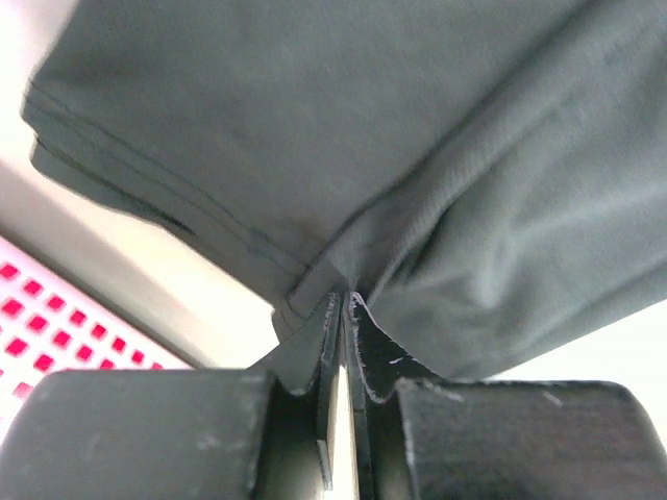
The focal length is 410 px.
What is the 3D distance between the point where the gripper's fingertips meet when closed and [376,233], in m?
0.028

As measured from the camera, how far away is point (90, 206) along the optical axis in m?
0.165

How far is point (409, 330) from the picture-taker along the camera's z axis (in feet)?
0.584

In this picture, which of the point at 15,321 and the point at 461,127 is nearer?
the point at 461,127

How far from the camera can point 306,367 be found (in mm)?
81

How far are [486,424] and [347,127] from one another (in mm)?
115

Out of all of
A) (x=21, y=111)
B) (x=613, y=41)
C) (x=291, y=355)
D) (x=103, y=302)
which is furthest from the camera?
(x=103, y=302)

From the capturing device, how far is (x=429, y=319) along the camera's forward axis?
0.569ft

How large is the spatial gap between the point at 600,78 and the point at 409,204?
0.066 m

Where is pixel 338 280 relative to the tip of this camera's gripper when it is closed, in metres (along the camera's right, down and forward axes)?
(-0.001, -0.008, 0.009)

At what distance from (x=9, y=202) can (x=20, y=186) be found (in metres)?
0.012

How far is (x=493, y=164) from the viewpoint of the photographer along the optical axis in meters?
0.131

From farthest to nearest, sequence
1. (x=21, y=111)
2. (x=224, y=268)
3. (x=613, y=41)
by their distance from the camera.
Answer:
(x=224, y=268) > (x=21, y=111) > (x=613, y=41)

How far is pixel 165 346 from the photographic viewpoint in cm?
21.7

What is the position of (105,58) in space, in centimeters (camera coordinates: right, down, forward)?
(-7.2, -5.9, 12.3)

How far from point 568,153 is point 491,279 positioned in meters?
0.053

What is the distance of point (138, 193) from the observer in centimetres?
14.6

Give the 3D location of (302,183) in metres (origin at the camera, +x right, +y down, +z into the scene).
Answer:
(-0.013, -0.024, 0.144)

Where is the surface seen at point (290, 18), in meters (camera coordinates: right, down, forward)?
(-0.014, -0.066, 0.115)

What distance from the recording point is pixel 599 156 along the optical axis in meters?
0.128

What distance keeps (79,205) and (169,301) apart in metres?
0.058

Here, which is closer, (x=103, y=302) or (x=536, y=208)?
(x=536, y=208)

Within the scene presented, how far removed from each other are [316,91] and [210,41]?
0.113 ft

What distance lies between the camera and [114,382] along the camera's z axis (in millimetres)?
34

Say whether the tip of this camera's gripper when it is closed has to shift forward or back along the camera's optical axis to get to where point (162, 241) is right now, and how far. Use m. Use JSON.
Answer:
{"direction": "forward", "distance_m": 0.023}

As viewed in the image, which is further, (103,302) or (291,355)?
(103,302)

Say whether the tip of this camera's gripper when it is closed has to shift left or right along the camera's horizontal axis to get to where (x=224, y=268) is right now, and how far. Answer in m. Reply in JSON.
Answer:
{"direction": "left", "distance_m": 0.049}
